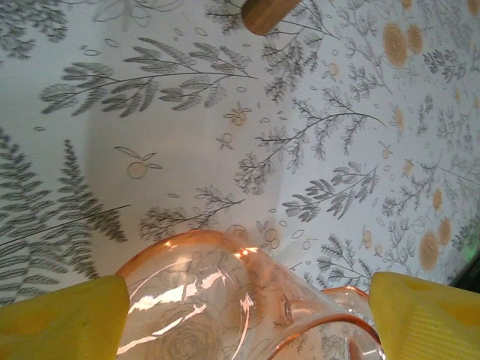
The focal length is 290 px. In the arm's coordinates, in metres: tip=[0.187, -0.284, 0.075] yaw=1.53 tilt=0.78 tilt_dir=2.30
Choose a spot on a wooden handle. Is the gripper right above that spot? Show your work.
Wooden handle: pixel (260, 14)
Going straight down, the gripper lands at: (175, 257)
Error right in the picture ≈ 0.031 m
Error up in the picture ≈ 0.118 m
Picture right, in the arm's axes = (cos(yaw), sin(yaw)) = (cos(1.53), sin(1.53)) = (0.041, 0.999)
Picture up, in the arm's axes = (-sin(yaw), cos(yaw)) = (-0.999, 0.041)
Move = error right * picture right + error up * picture up = 0.031 * (0.041, 0.999) + 0.118 * (-0.999, 0.041) = (-0.117, 0.036) m
Goal = tip + move = (0.187, -0.284) + (-0.117, 0.036) = (0.070, -0.248) m
Length of the move = sqrt((-0.117)^2 + 0.036^2) = 0.122 m
Lined up (within 0.02 m)? 0.122 >= 0.02, so no
